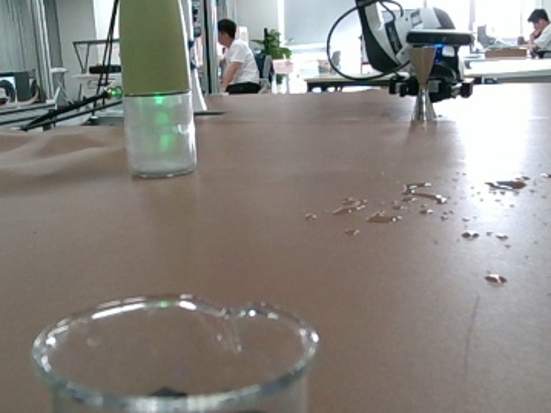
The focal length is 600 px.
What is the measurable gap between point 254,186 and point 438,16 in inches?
24.66

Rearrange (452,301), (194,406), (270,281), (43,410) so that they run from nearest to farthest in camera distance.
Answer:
(194,406) < (43,410) < (452,301) < (270,281)

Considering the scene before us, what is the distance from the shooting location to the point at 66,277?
1.072ft

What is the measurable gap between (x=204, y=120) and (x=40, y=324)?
0.86 m

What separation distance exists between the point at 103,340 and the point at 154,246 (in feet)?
0.80

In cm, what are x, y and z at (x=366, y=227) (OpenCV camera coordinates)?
(6.0, 1.4, 40.0)

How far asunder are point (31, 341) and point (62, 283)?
70 millimetres

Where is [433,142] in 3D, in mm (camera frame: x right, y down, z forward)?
(194, -80, 740)

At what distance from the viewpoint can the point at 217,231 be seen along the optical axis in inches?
15.92

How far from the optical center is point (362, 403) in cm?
20.2

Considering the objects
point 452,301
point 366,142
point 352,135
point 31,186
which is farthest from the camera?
point 352,135

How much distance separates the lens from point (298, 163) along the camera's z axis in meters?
0.64

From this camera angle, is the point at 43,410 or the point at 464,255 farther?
the point at 464,255

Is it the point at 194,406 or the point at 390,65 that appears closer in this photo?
the point at 194,406

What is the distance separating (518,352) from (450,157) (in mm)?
424

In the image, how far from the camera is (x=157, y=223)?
1.402 feet

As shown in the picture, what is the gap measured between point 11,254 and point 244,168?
294 mm

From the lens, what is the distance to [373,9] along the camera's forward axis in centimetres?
106.1

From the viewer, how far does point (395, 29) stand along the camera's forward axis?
103.3cm

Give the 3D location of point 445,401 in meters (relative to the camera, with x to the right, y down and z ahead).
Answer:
(0.056, 0.065, 0.202)

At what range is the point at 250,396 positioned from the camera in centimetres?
10.9

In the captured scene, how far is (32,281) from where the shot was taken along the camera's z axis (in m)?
0.32
